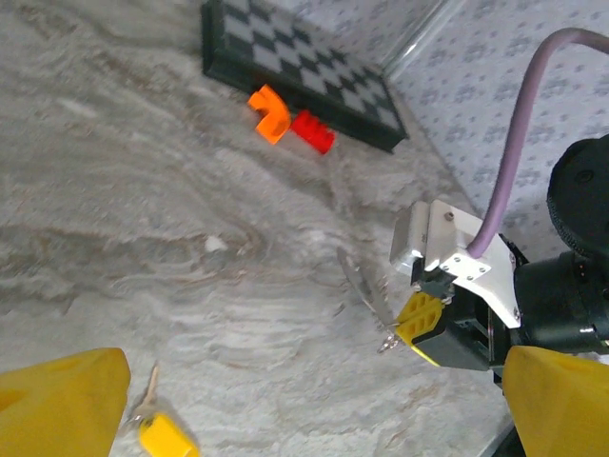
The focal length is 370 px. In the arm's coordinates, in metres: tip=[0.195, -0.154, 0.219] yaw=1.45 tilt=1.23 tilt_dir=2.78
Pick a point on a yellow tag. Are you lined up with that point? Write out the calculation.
Yellow tag: at (162, 437)
Going straight down, the gripper lands: below the image
Gap right in the image ≈ 0.017 m
Gap up in the image ≈ 0.020 m
Image right, in the arm's axes = (cos(yaw), sin(yaw)) = (cos(1.45), sin(1.45)) = (0.121, 0.993)
Image up, in the arm's axes = (-sin(yaw), cos(yaw)) = (-0.993, 0.121)
Move = gap right · image right + gap up · image up = 0.017 · (0.121, 0.993) + 0.020 · (-0.993, 0.121) = (-0.018, 0.019) m
New position = tip + move = (0.195, -0.154) + (-0.018, 0.019) = (0.177, -0.135) m
Distance to move = √((-0.018)² + 0.019²) = 0.026 m
Lined up (within 0.02 m)? 0.026 ≥ 0.02, so no
